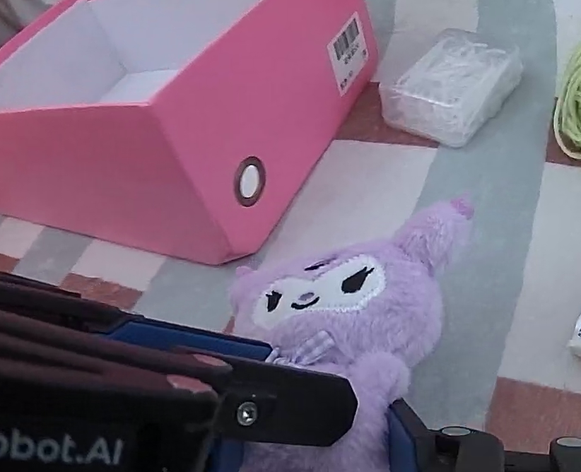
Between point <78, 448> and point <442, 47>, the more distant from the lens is point <442, 47>.
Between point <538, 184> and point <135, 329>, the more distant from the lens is point <538, 184>.
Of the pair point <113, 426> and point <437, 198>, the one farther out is point <437, 198>.
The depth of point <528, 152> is 28 centimeters.
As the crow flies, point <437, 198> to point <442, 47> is 12 centimeters.
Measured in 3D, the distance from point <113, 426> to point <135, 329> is 8 centimeters.
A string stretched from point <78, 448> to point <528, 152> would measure 29 centimeters.
